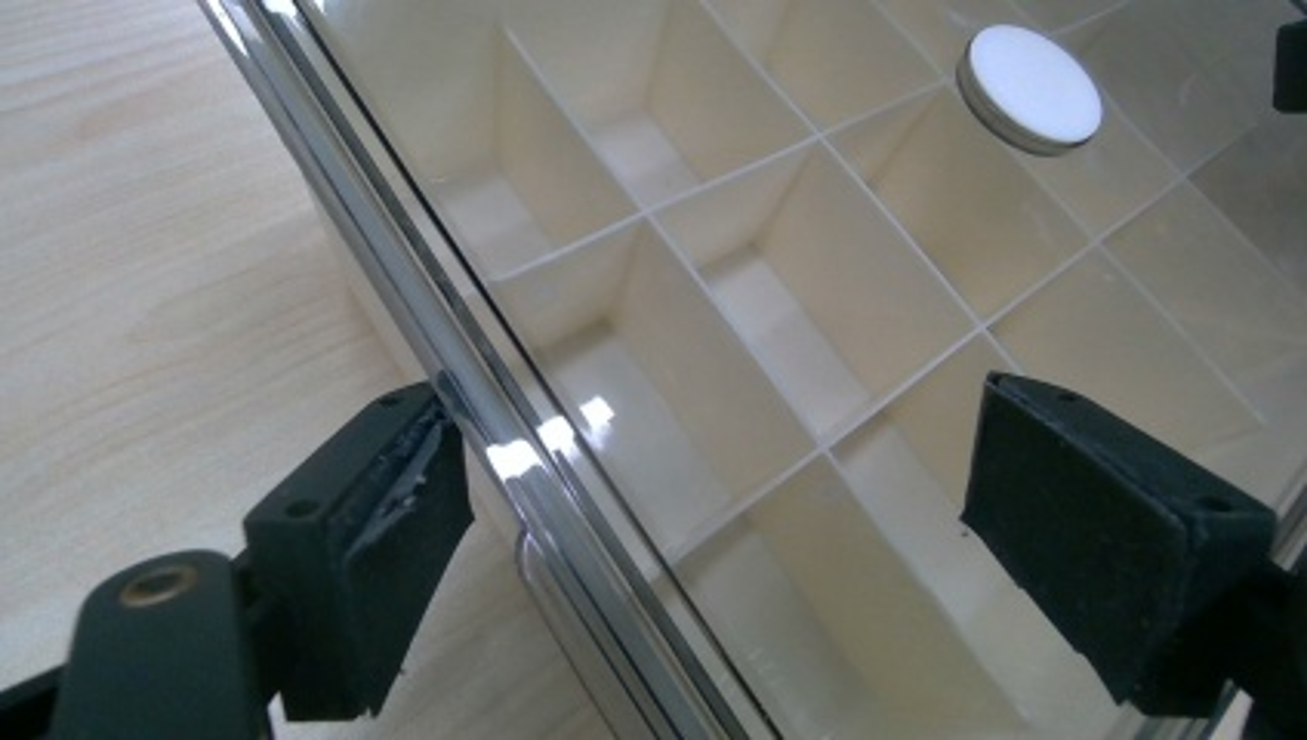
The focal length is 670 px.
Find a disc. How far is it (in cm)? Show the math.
Position in the image: (1028, 87)
Edges: (964, 48), (1093, 133)
Span in pixels = √((1093 - 964)² + (133 - 48)²) = 154 px
Real span ≈ 3.5 cm
Distance = focal length × real span / span in pixels = 670 × 3.5 / 154 = 15.2 cm
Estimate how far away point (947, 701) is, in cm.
14.4
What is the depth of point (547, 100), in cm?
15.7
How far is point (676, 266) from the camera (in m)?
0.147
